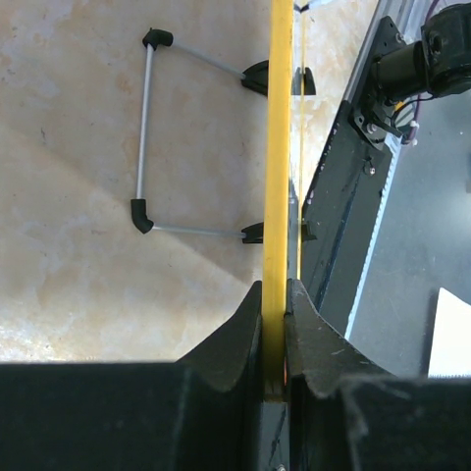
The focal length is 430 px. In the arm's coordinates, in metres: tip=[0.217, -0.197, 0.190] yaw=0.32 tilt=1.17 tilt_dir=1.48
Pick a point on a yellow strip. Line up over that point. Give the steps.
Yellow strip: pixel (279, 117)
Going straight down, the gripper lands at: (89, 291)
Error right in the image ≈ -0.026 m, after correcting for the viewing angle (in raw pixels, the point is right of the landing spot)
Error up in the image ≈ 0.046 m
Image right, in the arm's axes = (cos(yaw), sin(yaw)) = (cos(0.32), sin(0.32)) = (0.949, 0.315)
Image up, in the arm's axes = (-sin(yaw), cos(yaw)) = (-0.315, 0.949)
Move = error right * image right + error up * image up = -0.026 * (0.949, 0.315) + 0.046 * (-0.315, 0.949) = (-0.039, 0.035) m
Goal = tip + move = (0.217, -0.197) + (-0.039, 0.035) = (0.178, -0.162) m
Distance to move = sqrt((-0.039)^2 + 0.035^2) = 0.052 m
Already lined up (within 0.02 m)? 0.052 >= 0.02, so no
